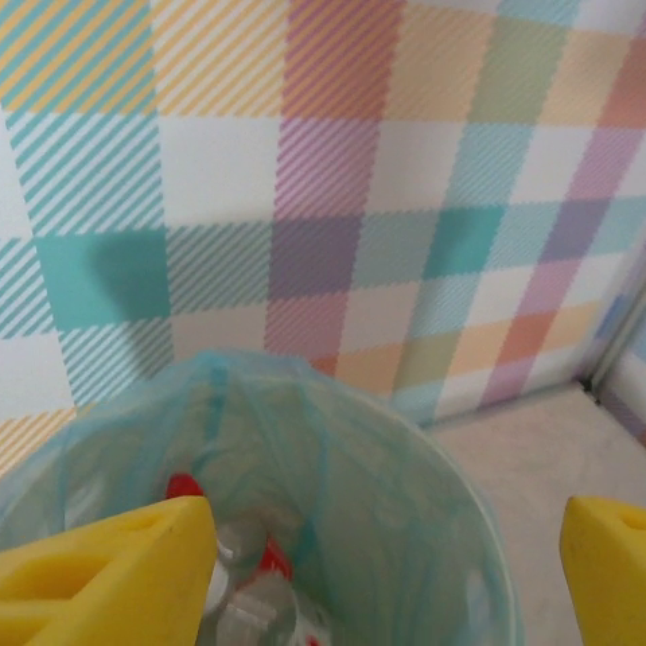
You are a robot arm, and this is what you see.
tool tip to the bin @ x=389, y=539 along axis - 202 millimetres.
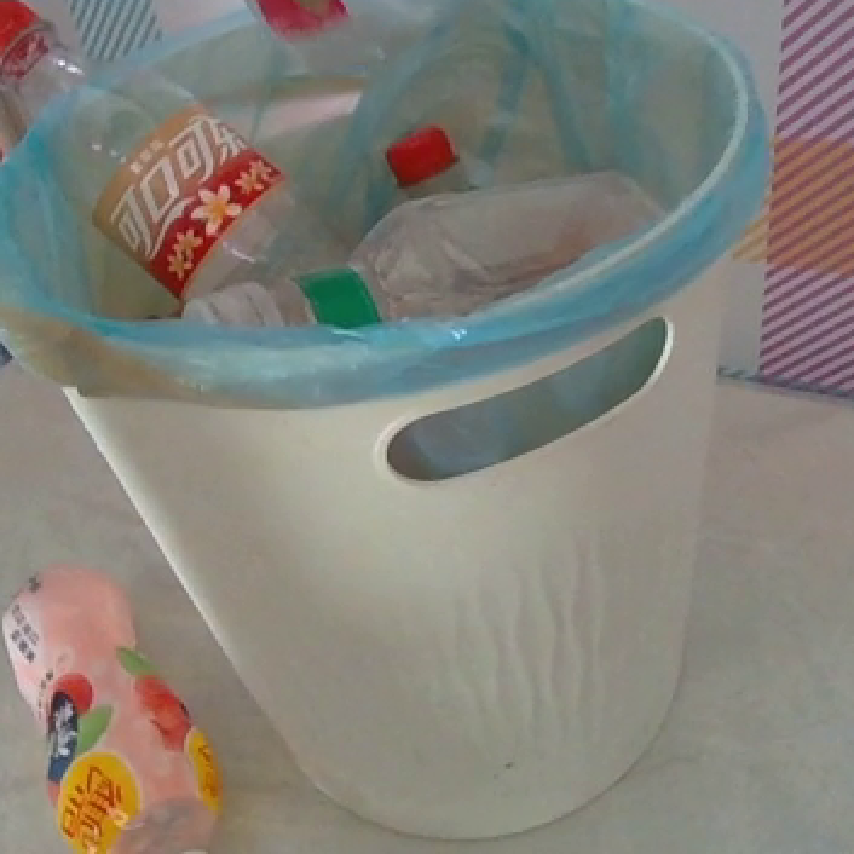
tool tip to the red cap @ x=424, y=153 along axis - 360 millimetres.
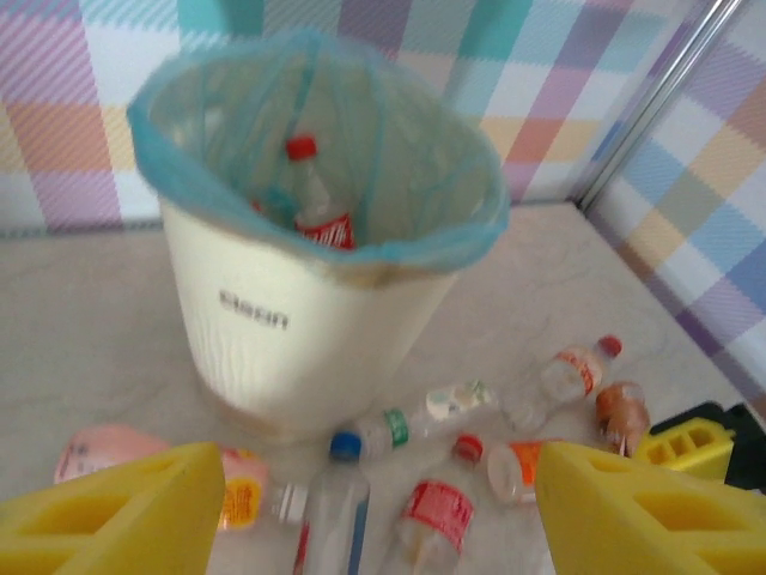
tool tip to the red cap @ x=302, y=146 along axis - 413 millimetres.
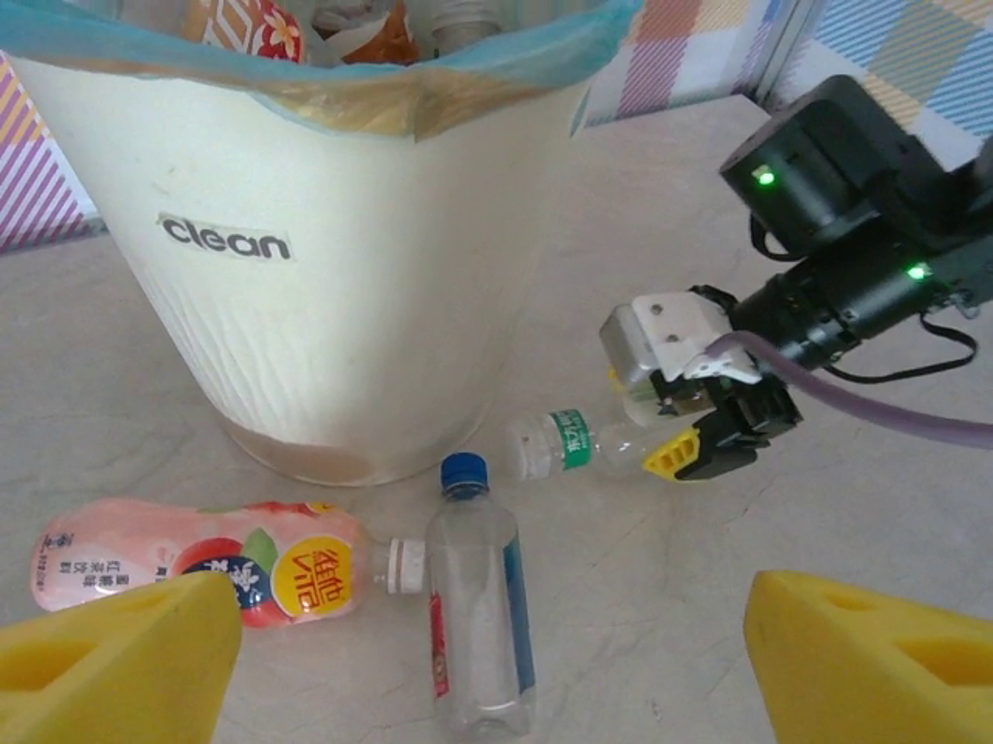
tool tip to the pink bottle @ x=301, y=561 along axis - 177 millimetres.
